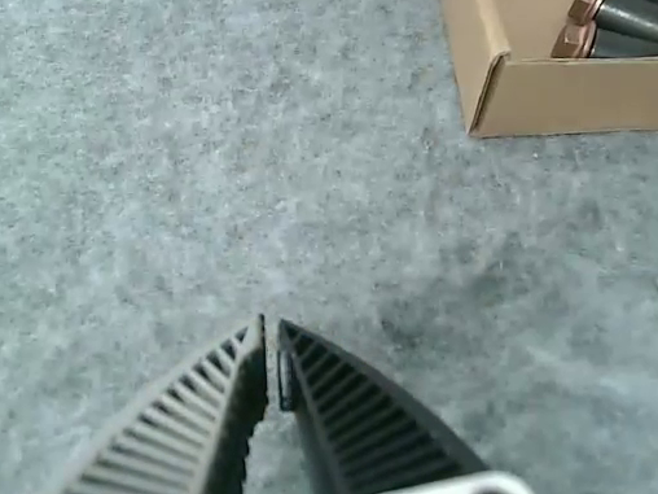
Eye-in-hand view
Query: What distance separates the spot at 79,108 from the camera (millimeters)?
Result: 208
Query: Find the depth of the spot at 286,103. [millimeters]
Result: 203
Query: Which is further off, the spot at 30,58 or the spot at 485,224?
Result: spot at 30,58
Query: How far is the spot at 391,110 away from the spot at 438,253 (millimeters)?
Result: 54
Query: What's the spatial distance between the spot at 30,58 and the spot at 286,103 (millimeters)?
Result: 100
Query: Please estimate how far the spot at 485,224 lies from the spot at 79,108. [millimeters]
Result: 146
